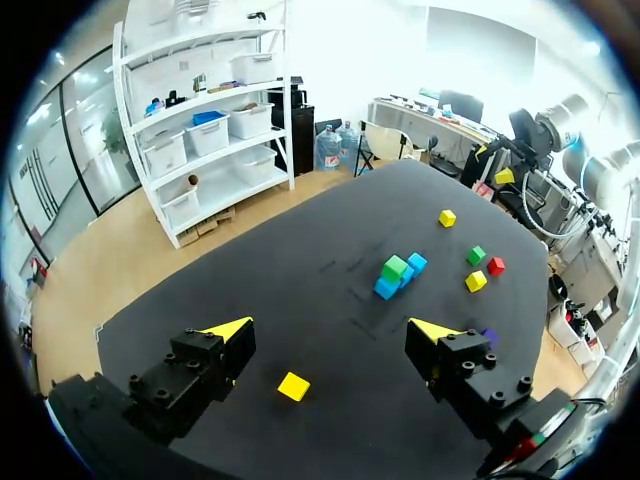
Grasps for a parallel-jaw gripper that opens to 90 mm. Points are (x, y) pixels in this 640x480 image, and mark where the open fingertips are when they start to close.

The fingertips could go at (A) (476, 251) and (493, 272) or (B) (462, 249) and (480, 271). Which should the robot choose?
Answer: B

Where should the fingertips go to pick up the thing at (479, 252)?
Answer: [[462, 248], [483, 271]]

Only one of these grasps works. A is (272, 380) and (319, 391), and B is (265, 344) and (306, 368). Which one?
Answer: A

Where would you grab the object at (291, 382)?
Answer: [[278, 378], [312, 396]]

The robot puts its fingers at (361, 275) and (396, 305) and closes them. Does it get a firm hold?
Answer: No

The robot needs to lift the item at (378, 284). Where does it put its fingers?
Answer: [[377, 269], [403, 287]]

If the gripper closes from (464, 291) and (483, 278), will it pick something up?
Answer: Yes

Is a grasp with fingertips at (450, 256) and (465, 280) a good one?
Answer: No

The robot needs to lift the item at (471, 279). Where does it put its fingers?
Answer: [[467, 272], [482, 296]]

